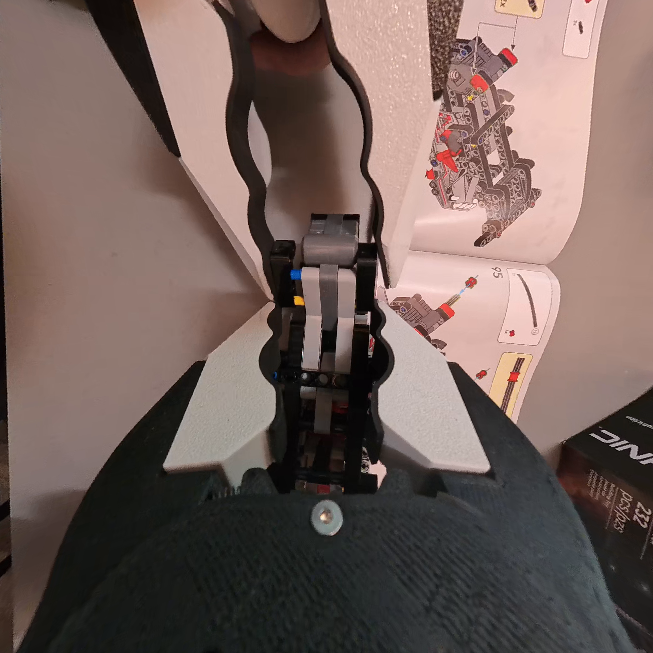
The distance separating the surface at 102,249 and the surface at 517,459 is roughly 10.1 inches.
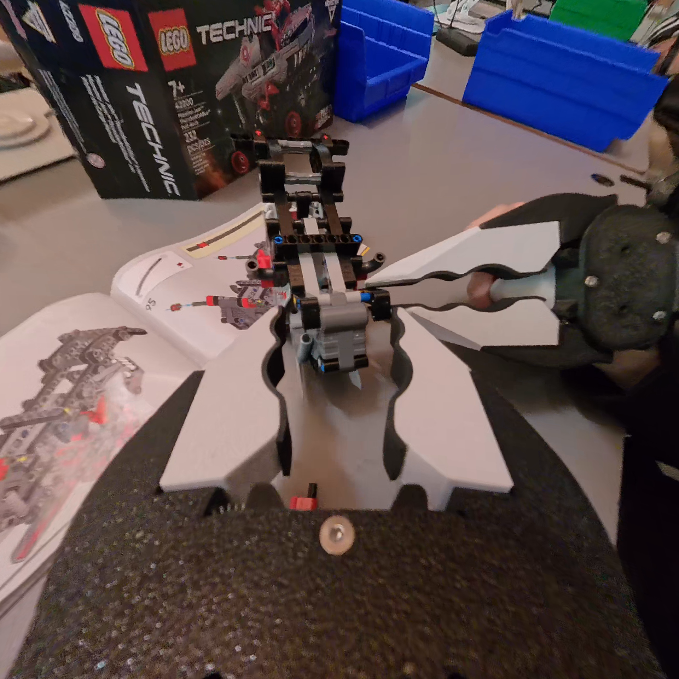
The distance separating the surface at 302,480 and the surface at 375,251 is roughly 8.7 inches.
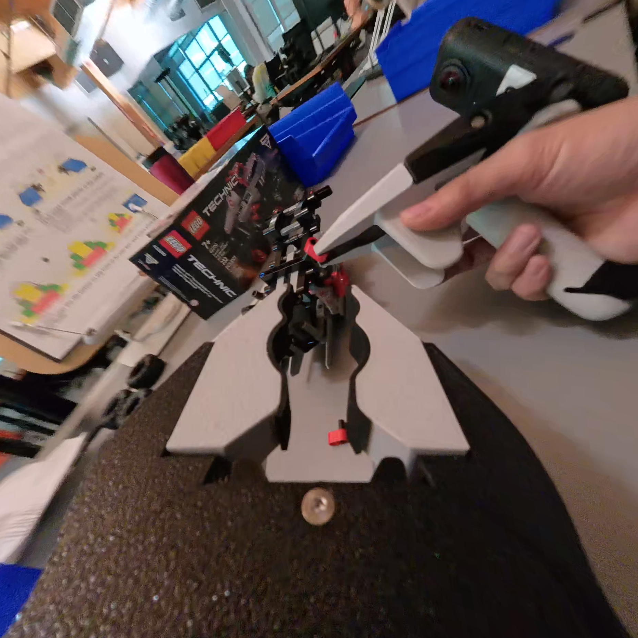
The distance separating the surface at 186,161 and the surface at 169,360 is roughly 71.9 inches.
